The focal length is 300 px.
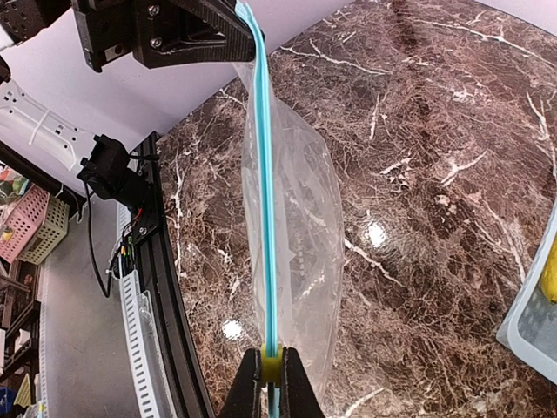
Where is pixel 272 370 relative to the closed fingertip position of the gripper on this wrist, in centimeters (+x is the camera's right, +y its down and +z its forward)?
(0.0, 0.1, -0.5)

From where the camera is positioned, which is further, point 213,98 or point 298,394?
point 213,98

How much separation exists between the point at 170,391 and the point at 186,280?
152 millimetres

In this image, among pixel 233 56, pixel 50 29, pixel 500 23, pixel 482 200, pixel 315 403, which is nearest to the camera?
pixel 315 403

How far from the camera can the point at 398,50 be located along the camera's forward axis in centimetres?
40.5

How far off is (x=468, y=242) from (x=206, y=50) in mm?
269

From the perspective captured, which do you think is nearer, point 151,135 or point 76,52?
point 76,52

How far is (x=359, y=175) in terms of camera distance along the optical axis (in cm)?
33.7

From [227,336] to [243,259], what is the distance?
9.6cm

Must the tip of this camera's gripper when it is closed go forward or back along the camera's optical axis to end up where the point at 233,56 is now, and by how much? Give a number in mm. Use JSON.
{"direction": "forward", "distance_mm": 39}

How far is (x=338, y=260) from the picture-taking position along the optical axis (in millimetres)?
293

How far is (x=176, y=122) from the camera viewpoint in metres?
0.674

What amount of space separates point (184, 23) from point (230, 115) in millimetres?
394

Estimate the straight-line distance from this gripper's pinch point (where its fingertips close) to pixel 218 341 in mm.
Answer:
255

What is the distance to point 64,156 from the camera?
15.13 inches

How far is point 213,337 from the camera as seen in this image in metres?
0.327

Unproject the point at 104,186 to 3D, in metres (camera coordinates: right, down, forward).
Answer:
(-0.267, -0.037, 0.431)

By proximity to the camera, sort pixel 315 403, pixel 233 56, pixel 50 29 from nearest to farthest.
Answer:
pixel 315 403
pixel 233 56
pixel 50 29

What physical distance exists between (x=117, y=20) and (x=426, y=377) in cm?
34.1

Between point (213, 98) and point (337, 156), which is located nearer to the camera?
point (337, 156)

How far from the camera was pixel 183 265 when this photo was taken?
407 mm

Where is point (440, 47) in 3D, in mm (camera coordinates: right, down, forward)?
(266, -253, 366)

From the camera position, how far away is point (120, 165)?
44.4 centimetres

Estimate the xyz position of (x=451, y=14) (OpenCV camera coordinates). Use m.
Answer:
(0.326, -0.351, 0.388)

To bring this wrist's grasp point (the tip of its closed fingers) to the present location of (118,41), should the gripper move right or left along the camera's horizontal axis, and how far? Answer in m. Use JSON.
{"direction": "left", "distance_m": 0.090}

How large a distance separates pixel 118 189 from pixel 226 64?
36.7 centimetres

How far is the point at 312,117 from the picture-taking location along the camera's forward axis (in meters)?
0.422
